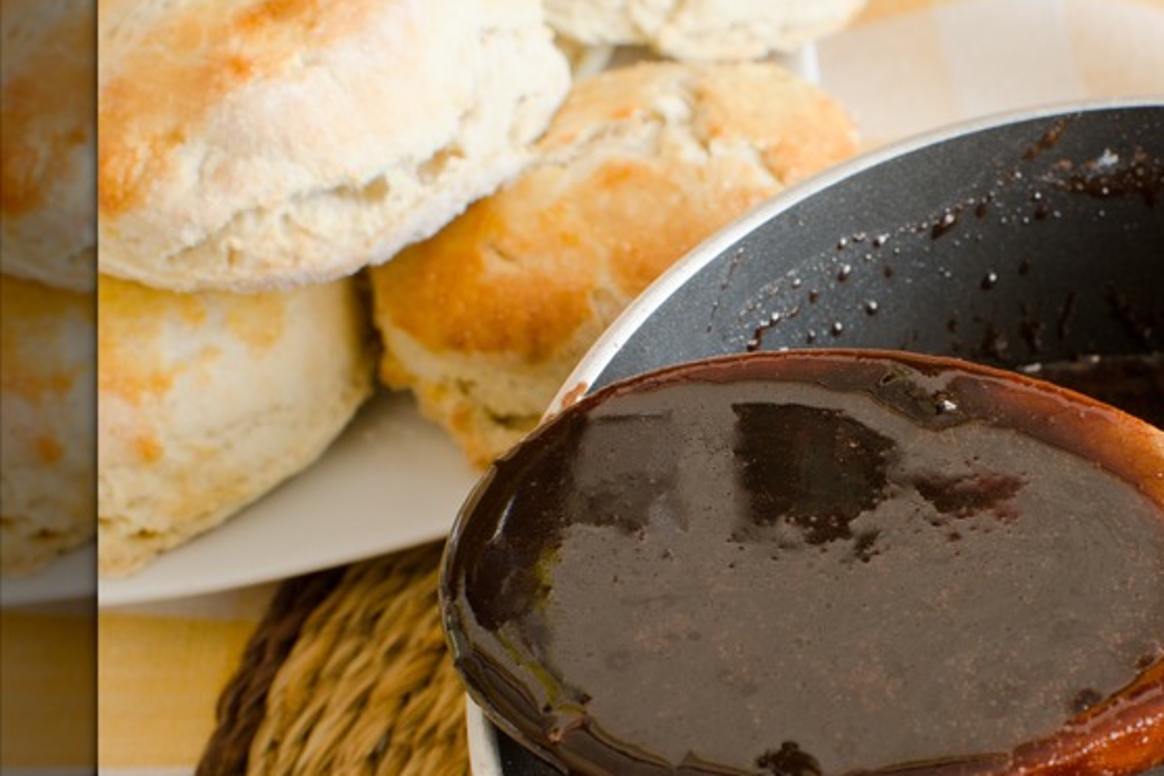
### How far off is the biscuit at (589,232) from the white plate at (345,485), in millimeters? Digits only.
58

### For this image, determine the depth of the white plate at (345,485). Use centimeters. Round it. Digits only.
41

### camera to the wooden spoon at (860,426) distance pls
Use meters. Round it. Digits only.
0.29

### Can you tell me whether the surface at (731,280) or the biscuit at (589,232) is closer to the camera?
surface at (731,280)

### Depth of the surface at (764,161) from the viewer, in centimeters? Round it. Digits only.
40

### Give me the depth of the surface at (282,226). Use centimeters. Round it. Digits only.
38

